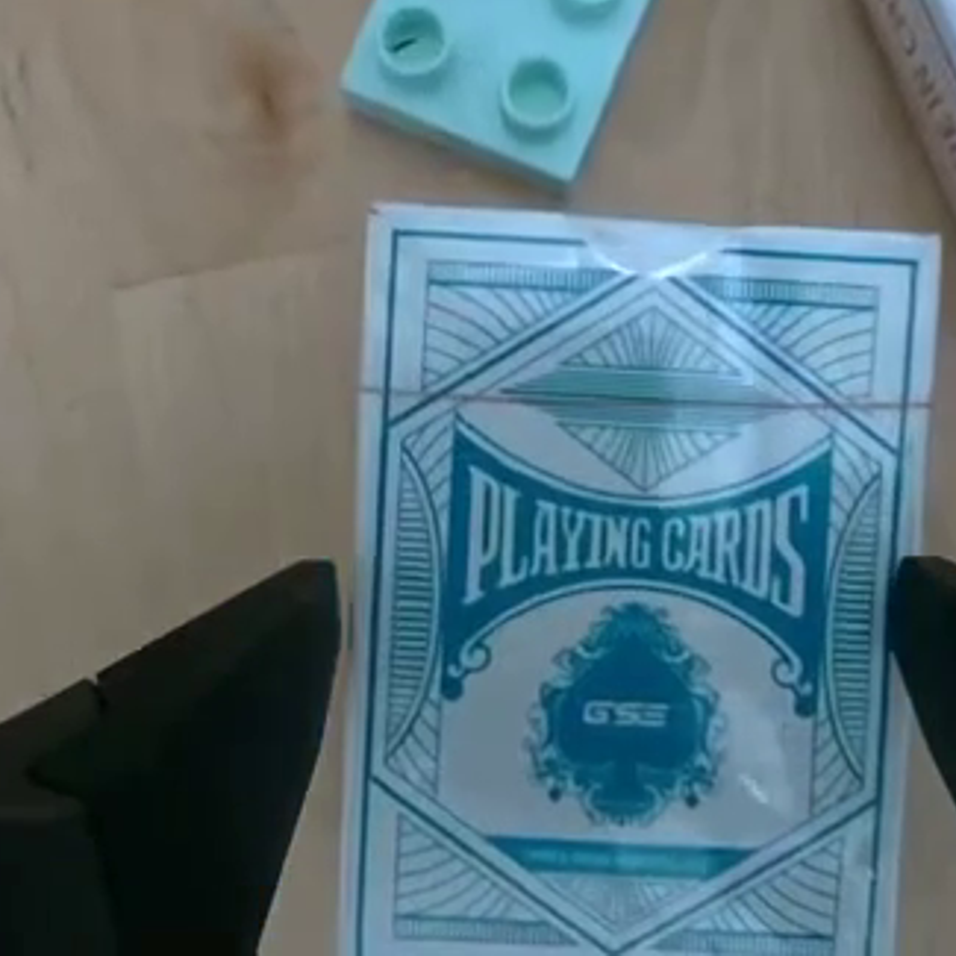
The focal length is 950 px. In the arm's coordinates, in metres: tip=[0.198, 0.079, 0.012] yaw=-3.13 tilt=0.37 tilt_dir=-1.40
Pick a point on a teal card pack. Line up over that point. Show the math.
Teal card pack: at (636, 601)
Where the gripper would land: (614, 593)
Error right in the image ≈ 0.002 m
Error up in the image ≈ 0.000 m
Image right, in the arm's axes = (cos(yaw), sin(yaw)) = (cos(-3.13), sin(-3.13)) = (-1.000, -0.012)
Image up, in the arm's axes = (-sin(yaw), cos(yaw)) = (0.012, -1.000)
Move = error right · image right + error up · image up = 0.002 · (-1.000, -0.012) + 0.000 · (0.012, -1.000) = (-0.002, 0.000) m
New position = tip + move = (0.198, 0.079) + (-0.002, 0.000) = (0.196, 0.079) m
Distance to move = √((-0.002)² + 0.000²) = 0.002 m
Lined up already (within 0.02 m)? 0.002 < 0.02, so yes
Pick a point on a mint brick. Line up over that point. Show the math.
Mint brick: at (525, 16)
Where the gripper would land: (614, 593)
Error right in the image ≈ -0.010 m
Error up in the image ≈ 0.068 m
Image right, in the arm's axes = (cos(yaw), sin(yaw)) = (cos(-3.13), sin(-3.13)) = (-1.000, -0.012)
Image up, in the arm's axes = (-sin(yaw), cos(yaw)) = (0.012, -1.000)
Move = error right · image right + error up · image up = -0.010 · (-1.000, -0.012) + 0.068 · (0.012, -1.000) = (0.011, -0.068) m
New position = tip + move = (0.198, 0.079) + (0.011, -0.068) = (0.209, 0.011) m
Distance to move = √(0.011² + (-0.068)²) = 0.069 m
Lined up already (within 0.02 m)? 0.069 ≥ 0.02, so no
